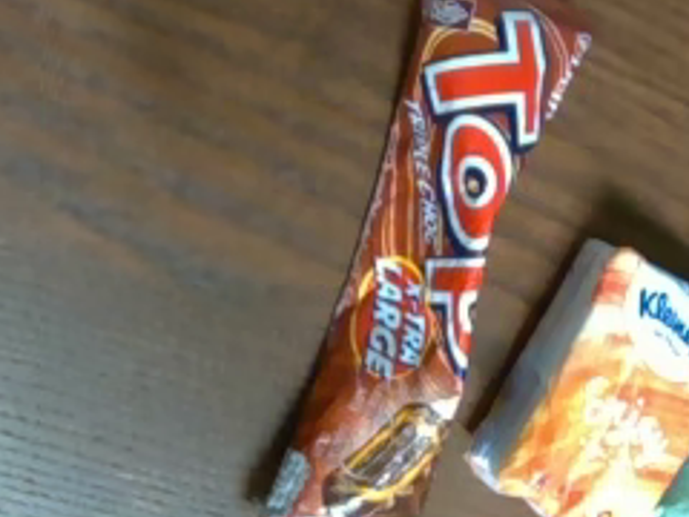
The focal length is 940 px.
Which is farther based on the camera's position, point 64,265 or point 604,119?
point 604,119

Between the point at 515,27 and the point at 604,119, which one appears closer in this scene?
the point at 515,27

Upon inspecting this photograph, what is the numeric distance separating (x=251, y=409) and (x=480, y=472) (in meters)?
0.066

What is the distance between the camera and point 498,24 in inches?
8.83

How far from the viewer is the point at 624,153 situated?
269 mm

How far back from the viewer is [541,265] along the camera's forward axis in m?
0.269

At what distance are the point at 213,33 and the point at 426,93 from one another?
5.6 centimetres

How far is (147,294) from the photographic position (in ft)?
0.807

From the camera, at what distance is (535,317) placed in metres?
0.271

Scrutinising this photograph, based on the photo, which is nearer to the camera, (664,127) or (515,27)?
(515,27)

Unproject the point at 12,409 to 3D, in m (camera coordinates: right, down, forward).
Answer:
(-0.083, 0.038, 0.243)

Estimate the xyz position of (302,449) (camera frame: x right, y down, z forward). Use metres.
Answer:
(-0.010, 0.050, 0.244)

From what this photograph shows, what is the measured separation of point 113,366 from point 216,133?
0.216ft

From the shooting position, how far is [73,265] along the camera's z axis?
0.241 m

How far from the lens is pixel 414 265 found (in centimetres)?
24.0

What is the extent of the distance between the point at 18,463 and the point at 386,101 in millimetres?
134

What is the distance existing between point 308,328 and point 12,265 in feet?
0.252

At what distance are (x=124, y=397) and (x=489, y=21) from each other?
0.439 feet

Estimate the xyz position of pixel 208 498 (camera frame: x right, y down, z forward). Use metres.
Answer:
(-0.037, 0.065, 0.257)

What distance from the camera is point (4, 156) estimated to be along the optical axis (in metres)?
0.234

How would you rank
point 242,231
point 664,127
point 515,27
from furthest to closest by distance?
1. point 664,127
2. point 242,231
3. point 515,27

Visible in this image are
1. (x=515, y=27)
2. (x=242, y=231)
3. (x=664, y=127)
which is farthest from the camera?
(x=664, y=127)

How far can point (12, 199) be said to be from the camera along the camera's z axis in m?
0.236
